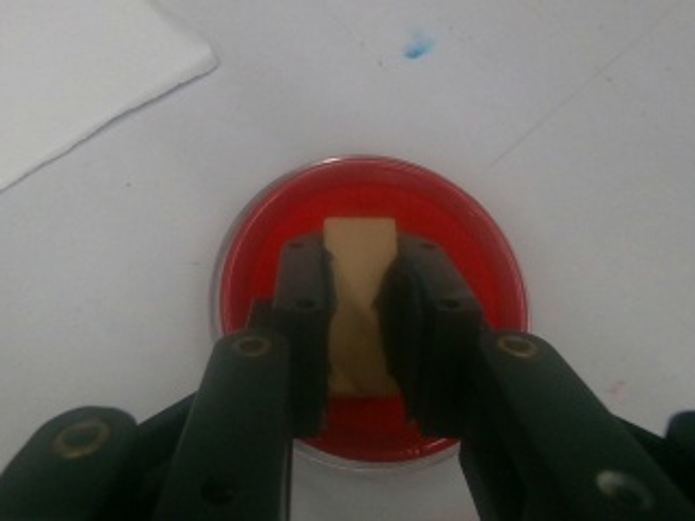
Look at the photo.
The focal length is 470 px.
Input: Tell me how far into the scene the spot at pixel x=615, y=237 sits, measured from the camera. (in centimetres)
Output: 14.9 cm
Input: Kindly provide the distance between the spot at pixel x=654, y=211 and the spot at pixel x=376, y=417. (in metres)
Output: 0.117 m
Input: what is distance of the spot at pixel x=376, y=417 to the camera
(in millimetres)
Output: 97 mm
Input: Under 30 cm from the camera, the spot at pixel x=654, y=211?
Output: yes
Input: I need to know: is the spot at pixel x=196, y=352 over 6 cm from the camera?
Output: yes
